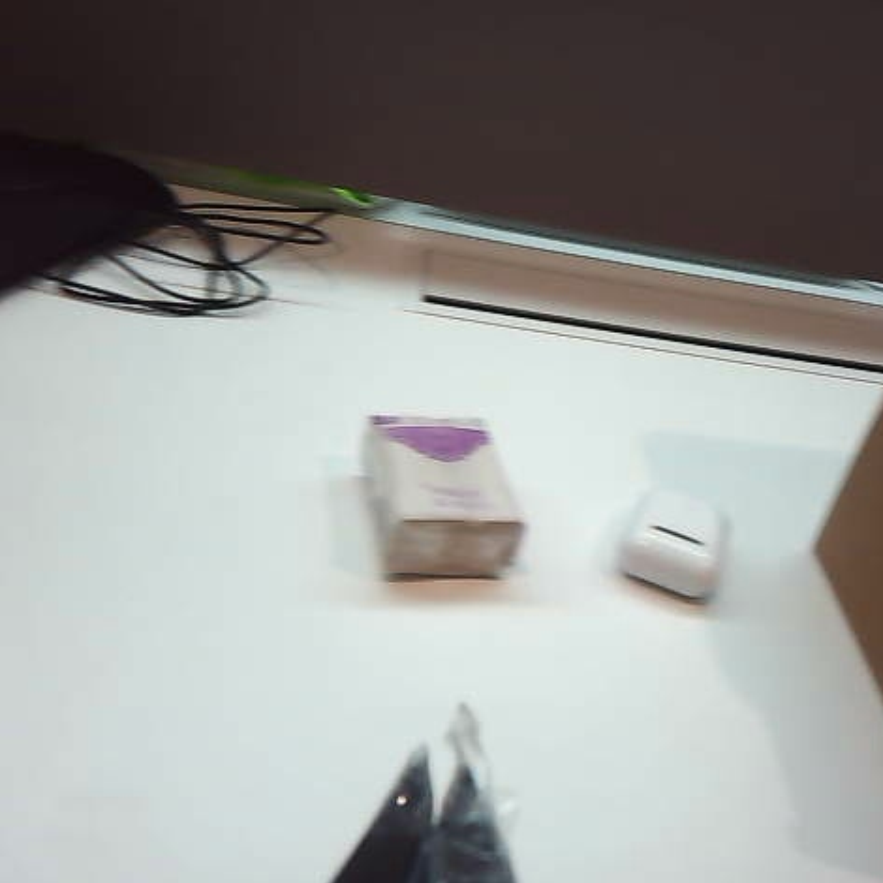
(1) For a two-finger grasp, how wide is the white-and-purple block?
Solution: 5.7 cm
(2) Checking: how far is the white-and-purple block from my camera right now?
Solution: 31.9 cm
